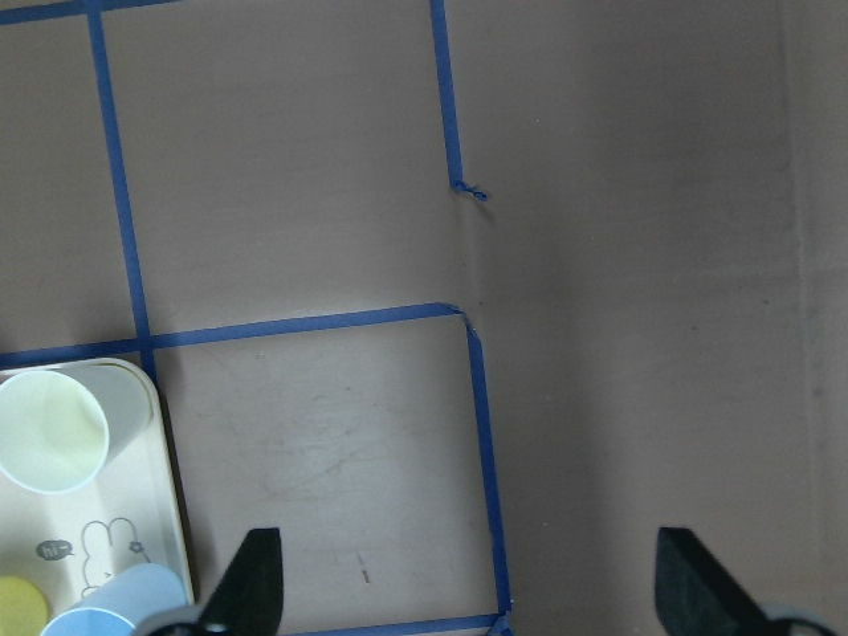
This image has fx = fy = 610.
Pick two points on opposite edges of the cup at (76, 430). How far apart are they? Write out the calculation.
Real size ≈ 7.8 cm
Endpoints: (76, 366), (76, 489)
Size in pixels = 489 − 366 = 123 px
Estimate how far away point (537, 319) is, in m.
0.446
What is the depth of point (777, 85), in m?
0.429
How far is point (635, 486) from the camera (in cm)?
45.6
